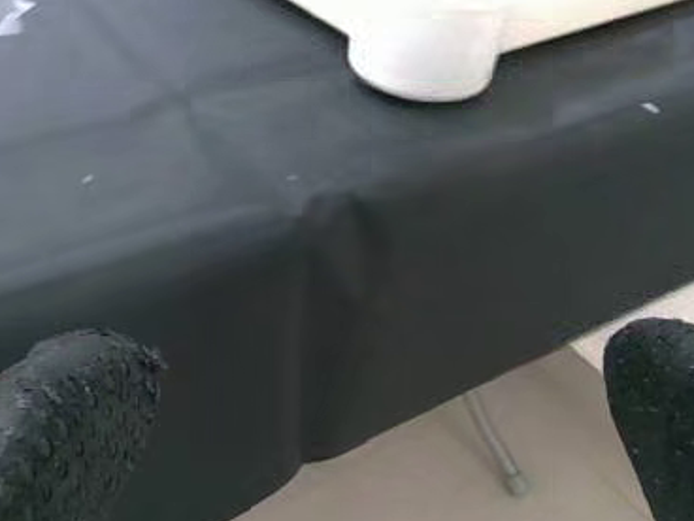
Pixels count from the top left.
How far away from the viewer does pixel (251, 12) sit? About 323mm.
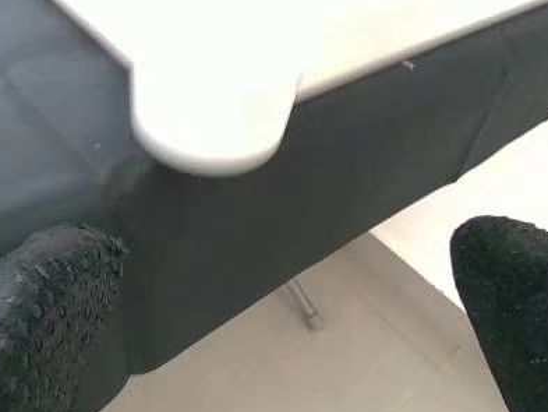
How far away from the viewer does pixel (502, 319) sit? About 87mm.
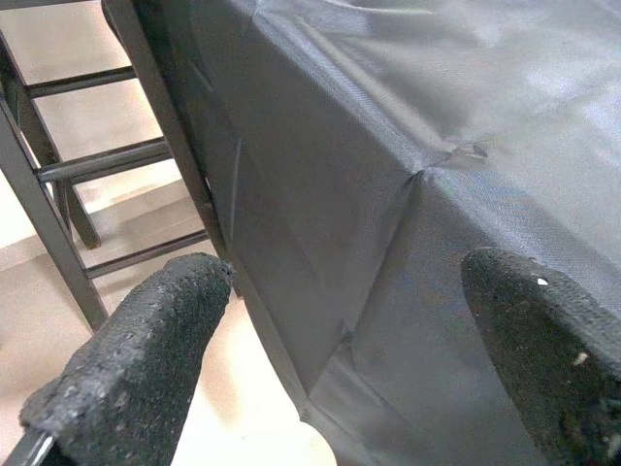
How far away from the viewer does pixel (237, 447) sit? About 723mm.
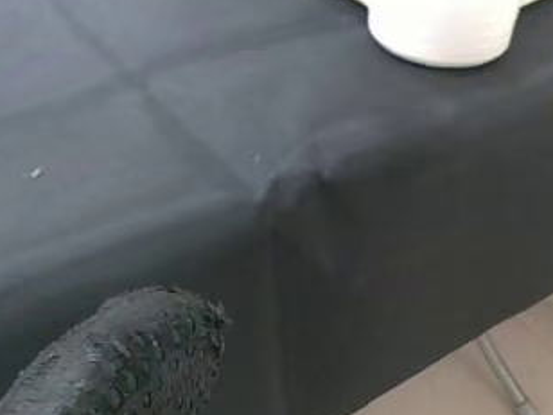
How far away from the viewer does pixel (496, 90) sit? About 242mm.
